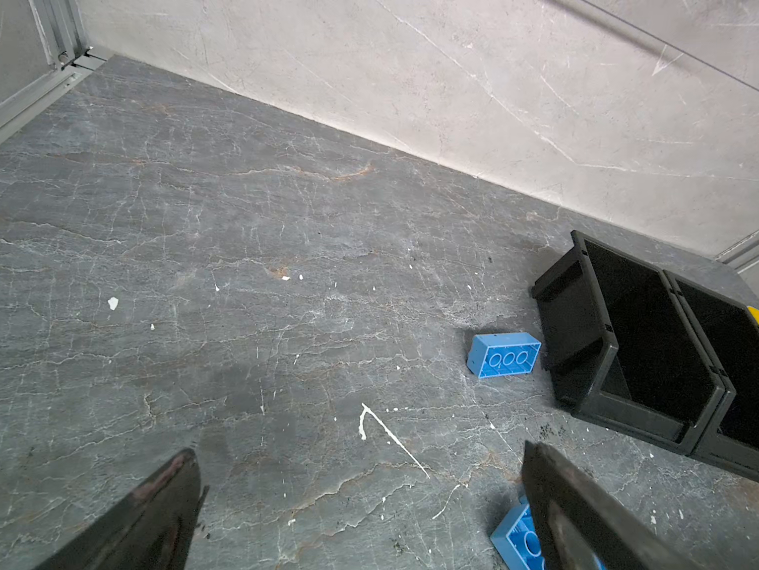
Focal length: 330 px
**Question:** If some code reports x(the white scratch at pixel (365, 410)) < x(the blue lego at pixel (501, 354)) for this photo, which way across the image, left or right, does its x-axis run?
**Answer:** right

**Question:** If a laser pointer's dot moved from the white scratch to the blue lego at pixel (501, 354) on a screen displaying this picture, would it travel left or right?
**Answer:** right

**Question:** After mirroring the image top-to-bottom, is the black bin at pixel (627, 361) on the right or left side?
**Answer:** right

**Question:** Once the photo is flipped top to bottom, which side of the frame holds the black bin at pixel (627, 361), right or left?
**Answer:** right

